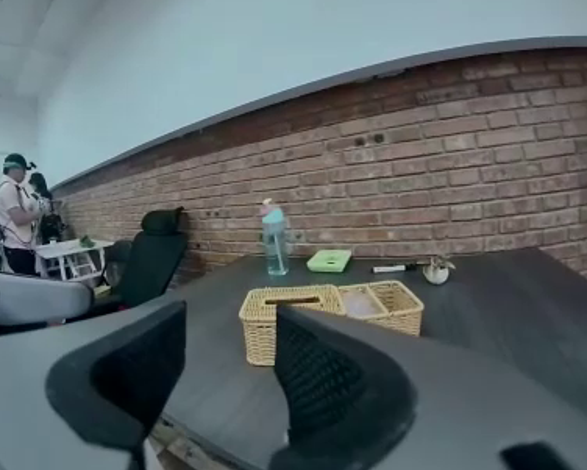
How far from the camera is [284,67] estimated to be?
0.767 metres

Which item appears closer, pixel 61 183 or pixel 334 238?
pixel 334 238

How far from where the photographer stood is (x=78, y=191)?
193.8 centimetres

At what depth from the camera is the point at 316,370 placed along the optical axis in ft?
0.289

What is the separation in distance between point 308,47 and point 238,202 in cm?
75.5

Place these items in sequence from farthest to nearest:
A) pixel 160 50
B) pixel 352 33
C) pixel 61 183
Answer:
1. pixel 61 183
2. pixel 160 50
3. pixel 352 33

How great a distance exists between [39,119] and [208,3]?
12.933 ft

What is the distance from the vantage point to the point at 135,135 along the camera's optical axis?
3.813ft

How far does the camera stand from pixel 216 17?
795 mm

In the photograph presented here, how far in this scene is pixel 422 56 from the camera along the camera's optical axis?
621 millimetres

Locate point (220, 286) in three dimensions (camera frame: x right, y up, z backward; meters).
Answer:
(-0.242, -0.183, -0.787)

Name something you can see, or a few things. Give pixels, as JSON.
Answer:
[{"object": "box", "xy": [284, 306]}]

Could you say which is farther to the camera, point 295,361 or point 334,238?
point 334,238

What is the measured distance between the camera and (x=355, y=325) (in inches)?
3.67

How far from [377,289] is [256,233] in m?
0.715

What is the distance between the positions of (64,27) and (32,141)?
2.266 meters

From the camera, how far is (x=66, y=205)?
86.31 inches

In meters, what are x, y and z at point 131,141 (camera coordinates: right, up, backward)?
(-1.016, 0.581, -1.189)
